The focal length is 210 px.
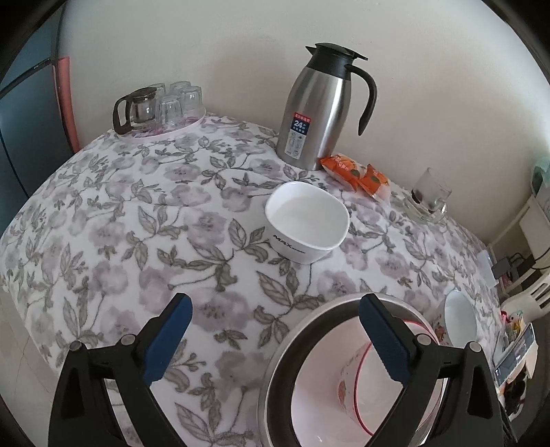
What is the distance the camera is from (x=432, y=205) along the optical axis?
365mm

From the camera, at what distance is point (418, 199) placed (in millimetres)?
393

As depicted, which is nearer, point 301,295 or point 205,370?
point 205,370

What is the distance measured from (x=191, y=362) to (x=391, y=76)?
0.651 metres

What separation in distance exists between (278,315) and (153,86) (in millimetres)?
696

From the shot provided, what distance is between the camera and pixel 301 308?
255 mm

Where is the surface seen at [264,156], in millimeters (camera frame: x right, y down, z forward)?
(-20, -175, 438)

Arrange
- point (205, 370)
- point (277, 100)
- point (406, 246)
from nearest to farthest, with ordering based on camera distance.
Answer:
point (205, 370), point (406, 246), point (277, 100)

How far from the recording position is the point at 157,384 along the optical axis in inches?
6.41

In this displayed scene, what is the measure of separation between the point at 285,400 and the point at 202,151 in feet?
1.490

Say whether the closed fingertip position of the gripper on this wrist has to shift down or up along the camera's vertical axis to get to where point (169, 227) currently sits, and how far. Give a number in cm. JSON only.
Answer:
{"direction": "up", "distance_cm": 4.8}

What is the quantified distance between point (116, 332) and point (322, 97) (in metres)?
0.484

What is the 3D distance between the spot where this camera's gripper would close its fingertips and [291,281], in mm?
148

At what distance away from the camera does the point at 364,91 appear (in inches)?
15.35

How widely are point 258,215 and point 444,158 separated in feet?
1.744

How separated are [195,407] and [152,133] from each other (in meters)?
0.558

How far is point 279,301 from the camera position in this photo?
0.255 m

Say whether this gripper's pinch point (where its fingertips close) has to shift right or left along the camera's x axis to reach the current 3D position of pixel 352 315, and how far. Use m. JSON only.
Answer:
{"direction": "right", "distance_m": 0.081}

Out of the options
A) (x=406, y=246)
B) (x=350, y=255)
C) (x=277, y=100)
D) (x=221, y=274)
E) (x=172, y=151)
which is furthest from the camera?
(x=277, y=100)

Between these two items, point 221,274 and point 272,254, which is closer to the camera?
point 221,274

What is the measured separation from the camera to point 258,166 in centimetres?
40.8

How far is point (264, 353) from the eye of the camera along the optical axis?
8.37 inches

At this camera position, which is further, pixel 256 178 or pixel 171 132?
pixel 171 132

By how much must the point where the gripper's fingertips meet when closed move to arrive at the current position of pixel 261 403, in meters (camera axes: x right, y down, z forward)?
(-0.010, 0.104, 0.004)

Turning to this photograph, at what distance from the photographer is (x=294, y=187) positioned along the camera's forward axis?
304 mm

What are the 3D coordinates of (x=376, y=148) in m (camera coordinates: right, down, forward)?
(0.275, -0.237, 0.483)

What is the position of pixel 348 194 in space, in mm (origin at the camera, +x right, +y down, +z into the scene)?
(153, -86, 409)
